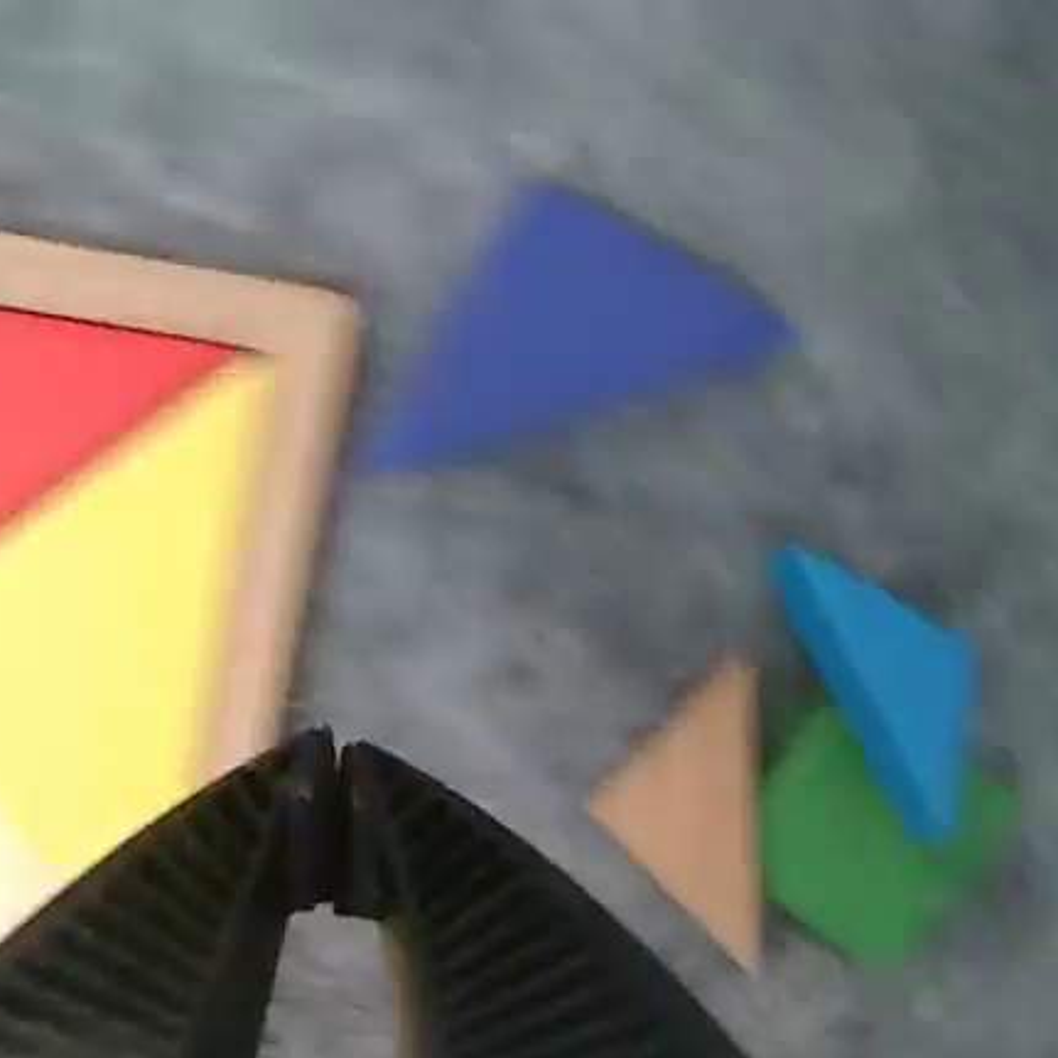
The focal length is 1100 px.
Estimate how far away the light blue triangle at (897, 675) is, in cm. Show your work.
True size ≈ 2.2 cm
Edges: (840, 707), (965, 639)
Size in the image = √((965 - 840)² + (707 - 639)²) = 142 px
Depth = focal length × true size / size in the image = 1100 × 2.2 / 142 = 17.0 cm
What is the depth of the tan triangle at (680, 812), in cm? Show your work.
True size ≈ 2.5 cm
Edges: (590, 814), (757, 812)
Size in the image = √((757 - 590)² + (814 - 812)²) = 167 px
Depth = focal length × true size / size in the image = 1100 × 2.5 / 167 = 16.5 cm
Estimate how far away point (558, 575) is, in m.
0.170
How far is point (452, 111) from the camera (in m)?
0.155
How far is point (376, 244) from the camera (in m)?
0.158
